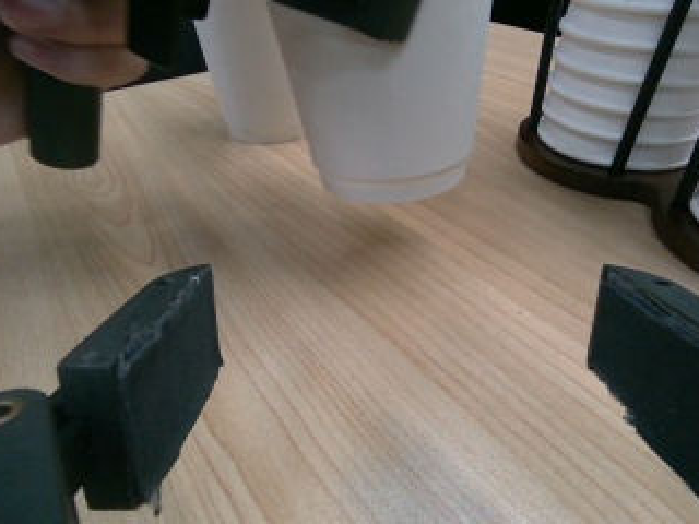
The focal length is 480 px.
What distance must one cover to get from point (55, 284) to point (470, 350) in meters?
0.174

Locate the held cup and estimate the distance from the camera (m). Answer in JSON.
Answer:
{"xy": [387, 99], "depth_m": 0.152}

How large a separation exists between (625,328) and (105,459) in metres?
0.084

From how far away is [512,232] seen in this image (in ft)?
0.742

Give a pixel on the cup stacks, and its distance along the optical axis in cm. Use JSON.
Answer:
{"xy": [595, 84], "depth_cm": 23.3}

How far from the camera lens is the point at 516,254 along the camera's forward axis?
21.3cm

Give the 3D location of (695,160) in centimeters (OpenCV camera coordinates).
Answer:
(15.1, -4.4, 20.2)

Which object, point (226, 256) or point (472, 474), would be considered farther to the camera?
point (226, 256)

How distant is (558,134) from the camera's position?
261 millimetres

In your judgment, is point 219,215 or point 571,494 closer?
point 571,494

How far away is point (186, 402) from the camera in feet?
0.261

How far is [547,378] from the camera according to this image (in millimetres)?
158

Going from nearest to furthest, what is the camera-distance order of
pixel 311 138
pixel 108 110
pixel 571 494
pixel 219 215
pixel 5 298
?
1. pixel 571 494
2. pixel 311 138
3. pixel 5 298
4. pixel 219 215
5. pixel 108 110

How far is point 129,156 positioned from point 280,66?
11.2cm

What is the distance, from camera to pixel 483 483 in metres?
0.131

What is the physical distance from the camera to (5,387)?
0.535 feet

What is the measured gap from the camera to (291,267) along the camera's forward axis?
21.0 centimetres

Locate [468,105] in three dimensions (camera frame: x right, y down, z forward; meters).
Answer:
(0.042, -0.055, 0.166)

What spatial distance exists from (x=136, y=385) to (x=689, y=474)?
0.080 meters
